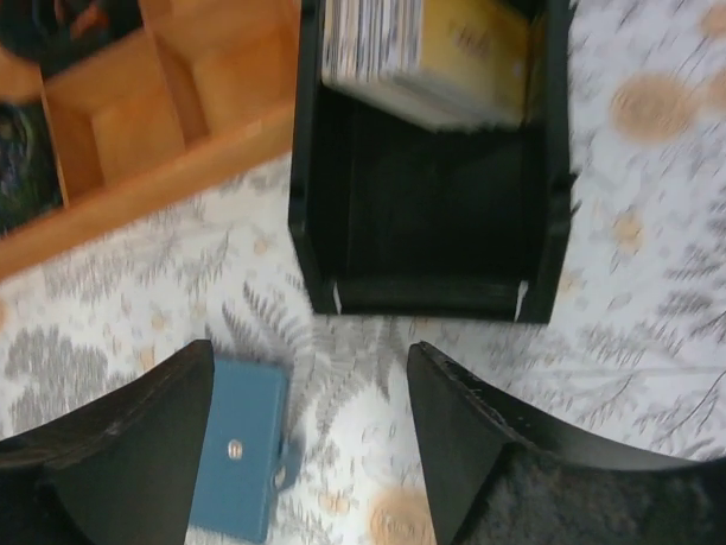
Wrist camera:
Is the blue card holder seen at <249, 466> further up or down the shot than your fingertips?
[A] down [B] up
A
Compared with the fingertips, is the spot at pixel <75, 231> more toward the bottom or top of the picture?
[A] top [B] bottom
A
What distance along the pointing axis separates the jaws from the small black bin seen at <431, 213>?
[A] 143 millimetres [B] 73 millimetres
A
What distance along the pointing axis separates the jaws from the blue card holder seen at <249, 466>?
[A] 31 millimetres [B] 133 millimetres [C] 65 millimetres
A
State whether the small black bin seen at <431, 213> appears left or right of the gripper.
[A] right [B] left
A
